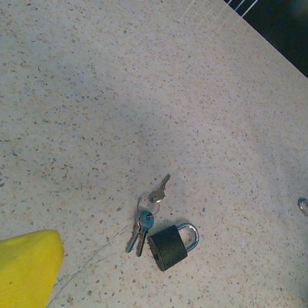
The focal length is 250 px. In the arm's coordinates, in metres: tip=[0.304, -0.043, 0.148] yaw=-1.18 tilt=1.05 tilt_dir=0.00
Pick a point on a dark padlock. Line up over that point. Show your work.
Dark padlock: at (167, 248)
Spot straight below the gripper: (88, 260)
Gap right in the picture ≈ 0.063 m
Gap up in the picture ≈ 0.013 m
Picture right, in the arm's axes = (cos(yaw), sin(yaw)) = (cos(-1.18), sin(-1.18)) = (0.381, -0.925)
Picture up, in the arm's axes = (-sin(yaw), cos(yaw)) = (0.925, 0.381)
Move = gap right × picture right + gap up × picture up = 0.063 × (0.381, -0.925) + 0.013 × (0.925, 0.381) = (0.036, -0.053) m
New position = tip + move = (0.304, -0.043) + (0.036, -0.053) = (0.340, -0.096) m
Length of the move = √(0.036² + (-0.053)²) = 0.064 m
Lined up already (within 0.02 m)? 0.064 ≥ 0.02, so no
